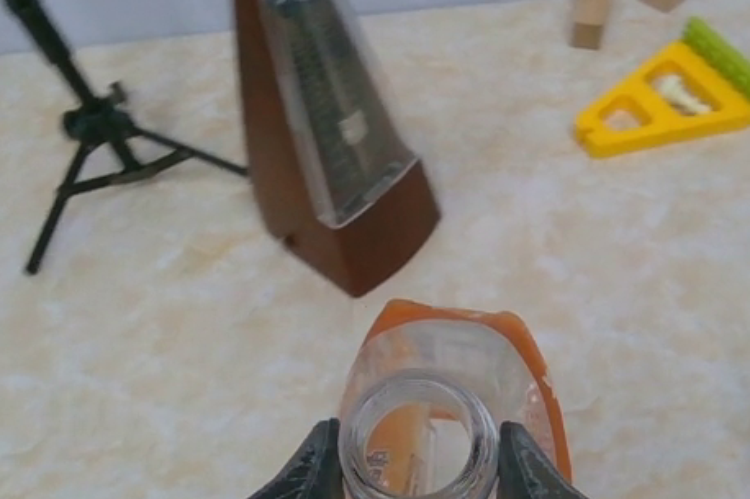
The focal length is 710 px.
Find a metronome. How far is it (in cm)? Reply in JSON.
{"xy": [341, 187], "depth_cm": 42.4}
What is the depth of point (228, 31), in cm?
63.6
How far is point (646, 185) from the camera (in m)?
0.514
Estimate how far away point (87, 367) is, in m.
0.470
